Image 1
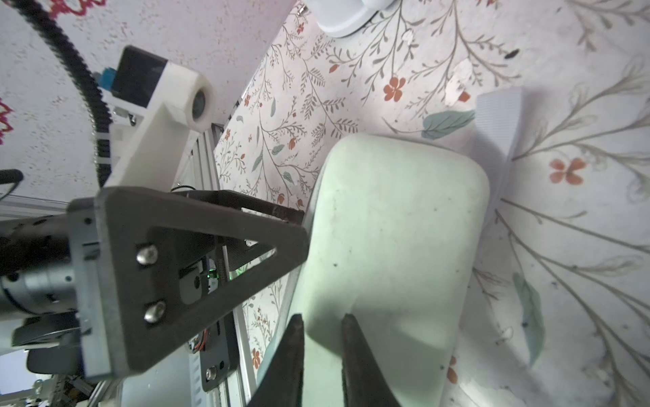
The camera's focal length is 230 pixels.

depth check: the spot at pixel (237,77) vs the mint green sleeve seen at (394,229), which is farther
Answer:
The more distant is the spot at pixel (237,77).
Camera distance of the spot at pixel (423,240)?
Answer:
Roughly 0.089 meters.
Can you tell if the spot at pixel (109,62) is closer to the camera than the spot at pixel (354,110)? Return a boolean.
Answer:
false
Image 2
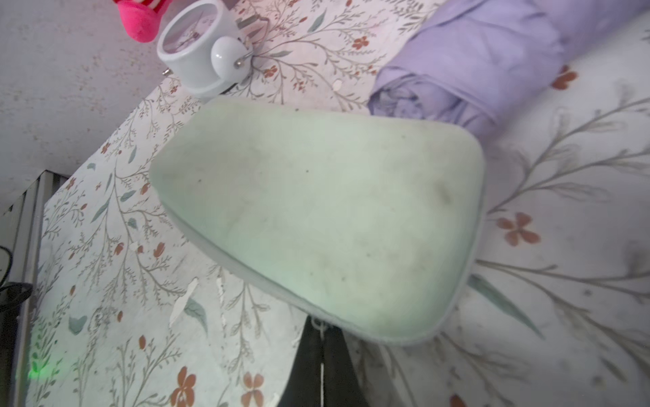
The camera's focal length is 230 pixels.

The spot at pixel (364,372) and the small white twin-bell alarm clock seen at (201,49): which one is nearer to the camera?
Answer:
The spot at pixel (364,372) is nearer.
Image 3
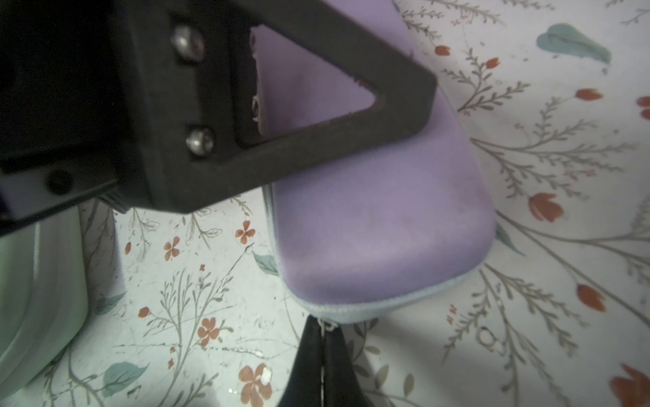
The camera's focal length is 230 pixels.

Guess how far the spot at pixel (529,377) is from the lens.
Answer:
0.075 meters from the camera.
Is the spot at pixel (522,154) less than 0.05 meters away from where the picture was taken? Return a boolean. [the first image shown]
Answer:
false
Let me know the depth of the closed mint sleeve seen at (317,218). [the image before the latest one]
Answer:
0.091 meters.
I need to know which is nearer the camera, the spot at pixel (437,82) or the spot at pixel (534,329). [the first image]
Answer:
I'd say the spot at pixel (534,329).
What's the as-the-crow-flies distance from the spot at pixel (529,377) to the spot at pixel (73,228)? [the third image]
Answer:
Roughly 0.275 meters.
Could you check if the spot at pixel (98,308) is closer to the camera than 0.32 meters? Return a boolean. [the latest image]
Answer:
true
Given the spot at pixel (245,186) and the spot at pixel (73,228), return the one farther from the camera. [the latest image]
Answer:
Probably the spot at pixel (73,228).
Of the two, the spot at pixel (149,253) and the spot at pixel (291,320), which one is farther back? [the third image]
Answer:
The spot at pixel (149,253) is farther.
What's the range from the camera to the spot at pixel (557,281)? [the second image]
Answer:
Somewhere near 0.085 meters.
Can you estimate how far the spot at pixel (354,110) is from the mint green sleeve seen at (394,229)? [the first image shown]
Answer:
It comes to 0.132 meters.
